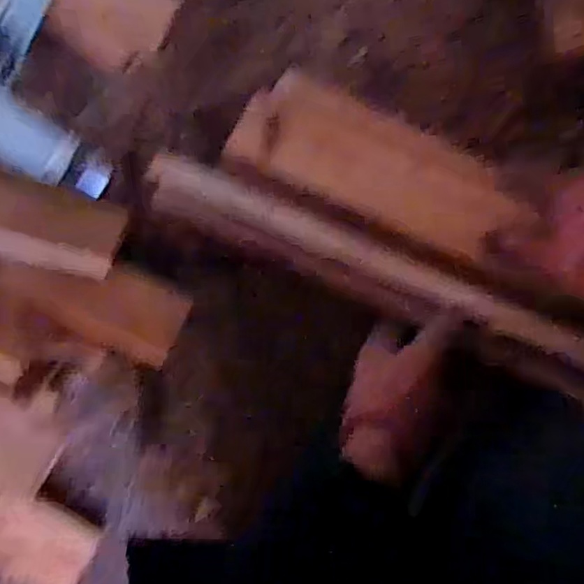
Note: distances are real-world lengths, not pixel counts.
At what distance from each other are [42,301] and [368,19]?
456mm

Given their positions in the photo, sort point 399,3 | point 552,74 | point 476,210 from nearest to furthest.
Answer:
point 476,210
point 552,74
point 399,3

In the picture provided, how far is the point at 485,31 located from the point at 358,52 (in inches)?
5.26

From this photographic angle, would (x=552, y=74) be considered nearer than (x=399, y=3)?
Yes

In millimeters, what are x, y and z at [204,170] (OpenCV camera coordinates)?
(-85, -118, 527)

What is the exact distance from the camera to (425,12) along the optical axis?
0.565m

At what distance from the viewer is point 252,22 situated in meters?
0.616

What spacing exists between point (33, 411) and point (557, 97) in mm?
606

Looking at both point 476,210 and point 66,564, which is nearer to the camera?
point 476,210

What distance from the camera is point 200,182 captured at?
1.727 feet

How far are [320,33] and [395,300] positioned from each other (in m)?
0.343

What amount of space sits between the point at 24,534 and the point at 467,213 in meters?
0.525

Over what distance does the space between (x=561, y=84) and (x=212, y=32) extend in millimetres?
371

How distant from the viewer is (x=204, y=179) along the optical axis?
52.7cm

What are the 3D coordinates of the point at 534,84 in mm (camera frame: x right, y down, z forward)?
(236, -202, 532)

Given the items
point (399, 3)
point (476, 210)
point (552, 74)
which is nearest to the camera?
point (476, 210)

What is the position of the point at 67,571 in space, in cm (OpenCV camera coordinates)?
(-23.3, 29.1, 56.7)

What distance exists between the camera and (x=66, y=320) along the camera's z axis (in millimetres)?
584

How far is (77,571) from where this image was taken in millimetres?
564

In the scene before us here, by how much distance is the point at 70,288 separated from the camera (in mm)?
578

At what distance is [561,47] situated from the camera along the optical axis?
20.11 inches

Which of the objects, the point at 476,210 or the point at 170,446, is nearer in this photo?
the point at 476,210

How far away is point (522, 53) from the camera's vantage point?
0.528 metres
